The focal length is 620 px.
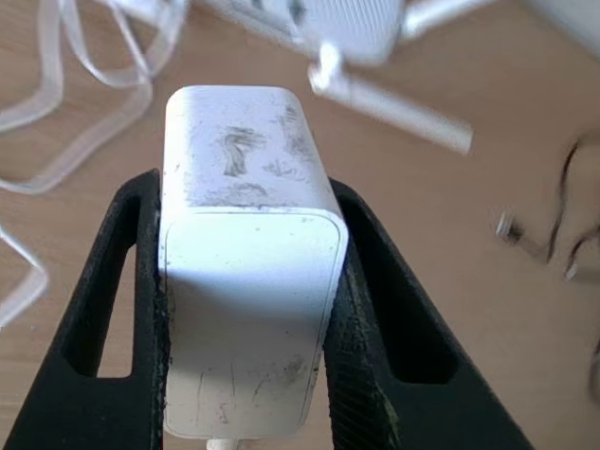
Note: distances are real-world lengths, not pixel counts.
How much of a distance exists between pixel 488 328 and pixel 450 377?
1.818 feet

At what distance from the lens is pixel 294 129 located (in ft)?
0.37

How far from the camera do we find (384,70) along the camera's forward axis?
443 mm

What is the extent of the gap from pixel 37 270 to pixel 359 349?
0.819 ft

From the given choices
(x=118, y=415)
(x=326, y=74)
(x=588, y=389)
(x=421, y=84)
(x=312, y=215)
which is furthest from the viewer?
(x=588, y=389)

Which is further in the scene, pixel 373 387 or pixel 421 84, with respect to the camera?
pixel 421 84

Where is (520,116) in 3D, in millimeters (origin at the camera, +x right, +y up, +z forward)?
(188, 96, 587)

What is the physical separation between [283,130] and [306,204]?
22 millimetres

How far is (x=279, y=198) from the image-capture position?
9.5 centimetres

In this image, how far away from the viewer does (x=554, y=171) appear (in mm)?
654

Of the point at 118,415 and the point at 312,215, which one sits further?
the point at 312,215

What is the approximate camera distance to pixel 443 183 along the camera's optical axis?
1.704 ft

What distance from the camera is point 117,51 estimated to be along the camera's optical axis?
1.002ft

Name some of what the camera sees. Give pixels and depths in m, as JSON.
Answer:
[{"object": "adapter", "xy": [245, 252], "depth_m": 0.096}]

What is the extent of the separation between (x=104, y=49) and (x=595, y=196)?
597 mm

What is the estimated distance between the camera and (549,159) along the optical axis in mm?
640

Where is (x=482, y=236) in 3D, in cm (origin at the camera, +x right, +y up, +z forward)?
(15.3, -1.0, 57.7)

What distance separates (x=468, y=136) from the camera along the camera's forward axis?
53.2cm
